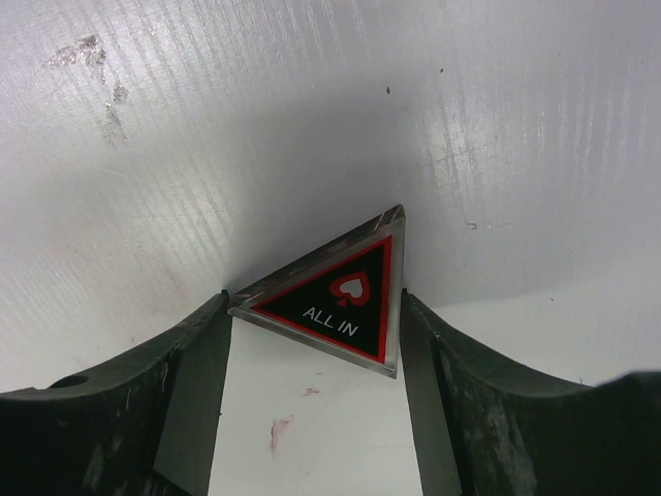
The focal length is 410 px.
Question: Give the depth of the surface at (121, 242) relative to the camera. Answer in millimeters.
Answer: 138 mm

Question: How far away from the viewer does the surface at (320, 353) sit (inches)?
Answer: 6.4 in

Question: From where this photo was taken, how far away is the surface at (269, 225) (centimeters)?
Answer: 13.4 cm

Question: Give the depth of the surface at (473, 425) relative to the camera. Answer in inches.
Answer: 2.8 in

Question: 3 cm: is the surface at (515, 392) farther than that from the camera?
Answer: Yes

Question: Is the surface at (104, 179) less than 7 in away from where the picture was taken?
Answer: Yes

